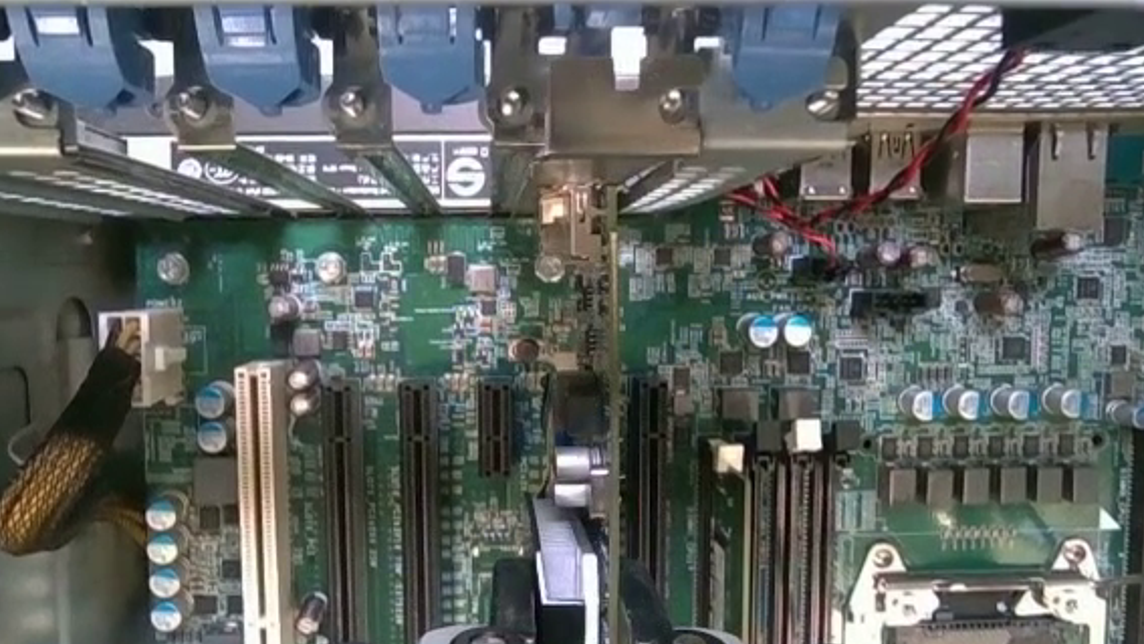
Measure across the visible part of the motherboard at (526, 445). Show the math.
Actual span ≈ 27.4 cm
Edge pixels: (146, 445), (1136, 445)
Span in pixels = 1136 − 146 = 990 px
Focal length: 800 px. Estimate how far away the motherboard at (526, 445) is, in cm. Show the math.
Distance = focal length × actual span ÷ span in pixels = 800 × 27.4 ÷ 990 = 22.1 cm
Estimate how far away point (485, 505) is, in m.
0.216
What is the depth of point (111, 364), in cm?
16.6
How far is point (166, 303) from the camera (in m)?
0.210
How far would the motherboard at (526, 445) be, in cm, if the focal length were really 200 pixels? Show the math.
Distance = focal length × actual span ÷ span in pixels = 200 × 27.4 ÷ 990 = 5.5 cm
